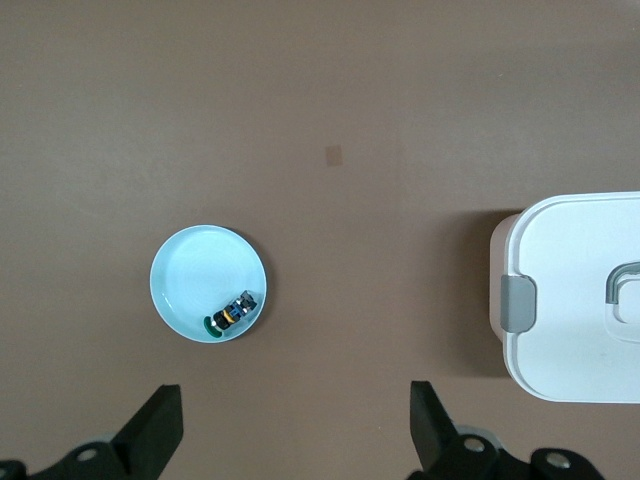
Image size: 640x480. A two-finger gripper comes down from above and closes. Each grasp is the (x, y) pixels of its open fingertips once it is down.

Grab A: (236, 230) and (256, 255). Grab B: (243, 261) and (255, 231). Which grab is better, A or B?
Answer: B

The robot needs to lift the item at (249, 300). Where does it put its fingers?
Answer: [[220, 302], [241, 339]]

